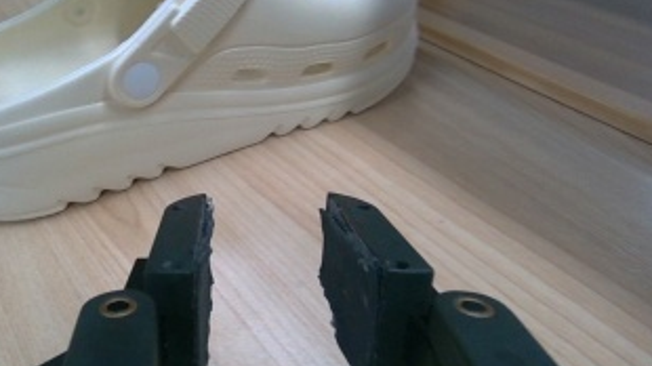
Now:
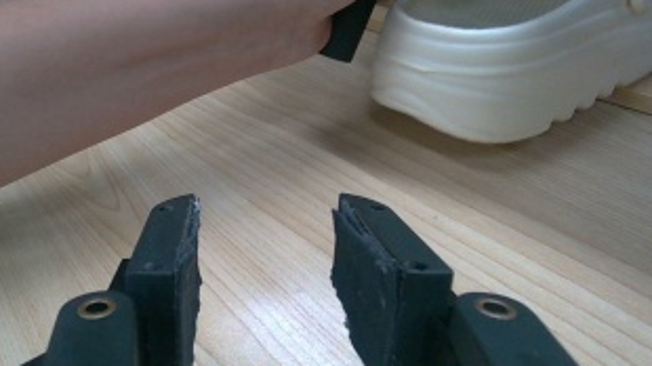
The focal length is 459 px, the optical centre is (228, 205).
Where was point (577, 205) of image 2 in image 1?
[578, 223]
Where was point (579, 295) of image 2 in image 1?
[580, 315]
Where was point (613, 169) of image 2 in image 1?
[611, 191]
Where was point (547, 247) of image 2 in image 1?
[550, 263]
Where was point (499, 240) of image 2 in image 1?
[503, 252]
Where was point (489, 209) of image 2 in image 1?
[493, 218]
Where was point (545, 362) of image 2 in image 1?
on the gripper
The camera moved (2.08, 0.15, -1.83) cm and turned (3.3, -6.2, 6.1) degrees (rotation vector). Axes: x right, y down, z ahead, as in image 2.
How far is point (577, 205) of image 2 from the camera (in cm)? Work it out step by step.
Same point in image 1: (578, 223)
Lens distortion: small
With the camera's turn undone = (578, 223) rotated by (-3.3, 6.2, -6.1) degrees = (666, 209)
Parallax in x = 666 - 577 = 89 px
Pixels from centre = 666 - 228 = 438 px
Depth = (focal length × move right - pixels from centre × move ahead) / parallax = (459 × 2.08 - 438 × (-1.83)) / 89 = (954.72 - (-801.54)) / 89 = 1756.26 / 89 = 19.7 cm
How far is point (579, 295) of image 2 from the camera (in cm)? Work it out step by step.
Same point in image 1: (580, 315)
Lens distortion: small
With the camera's turn undone = (580, 315) rotated by (-3.3, 6.2, -6.1) degrees = (685, 310)
Parallax in x = 685 - 579 = 106 px
Pixels from centre = 685 - 228 = 457 px
Depth = (focal length × move right - pixels from centre × move ahead) / parallax = (459 × 2.08 - 457 × (-1.83)) / 106 = (954.72 - (-836.31)) / 106 = 1791.03 / 106 = 16.9 cm
